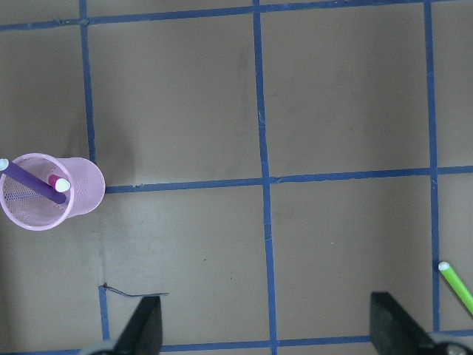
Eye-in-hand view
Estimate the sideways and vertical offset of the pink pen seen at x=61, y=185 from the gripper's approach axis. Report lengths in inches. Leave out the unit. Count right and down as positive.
-8.6, -0.9

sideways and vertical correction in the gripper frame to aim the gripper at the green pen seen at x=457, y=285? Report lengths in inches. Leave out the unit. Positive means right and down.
11.7, 5.1

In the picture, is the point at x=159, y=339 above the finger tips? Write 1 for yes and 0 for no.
0

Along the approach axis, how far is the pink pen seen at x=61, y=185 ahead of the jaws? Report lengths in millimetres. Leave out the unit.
244

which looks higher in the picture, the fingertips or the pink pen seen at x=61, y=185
the pink pen seen at x=61, y=185

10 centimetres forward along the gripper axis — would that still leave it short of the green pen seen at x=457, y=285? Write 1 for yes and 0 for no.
1

